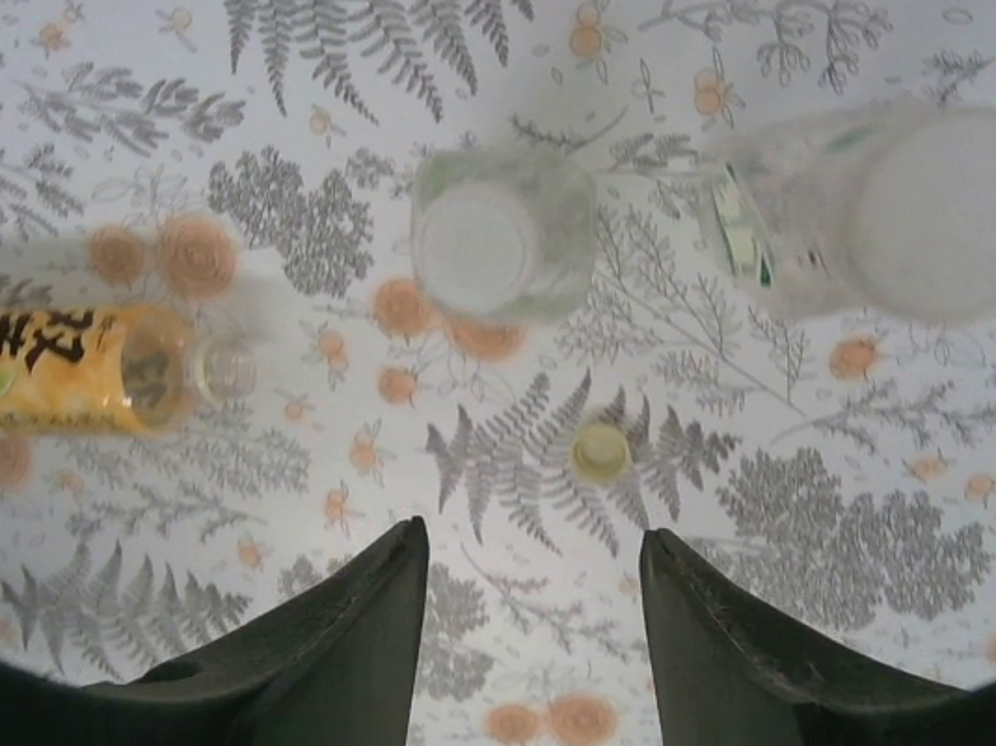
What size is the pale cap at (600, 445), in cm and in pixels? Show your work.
Real span ≈ 3.3 cm
Edge pixels: (600, 421), (600, 484)
Span in pixels = 484 − 421 = 63 px
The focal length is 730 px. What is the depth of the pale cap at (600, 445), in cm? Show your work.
Depth = focal length × real span ÷ span in pixels = 730 × 3.3 ÷ 63 = 38.2 cm
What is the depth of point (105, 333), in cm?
32.1
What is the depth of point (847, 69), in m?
0.305
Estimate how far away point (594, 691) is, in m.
0.419
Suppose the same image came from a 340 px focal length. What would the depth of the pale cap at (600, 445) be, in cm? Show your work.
Depth = focal length × real span ÷ span in pixels = 340 × 3.3 ÷ 63 = 17.8 cm
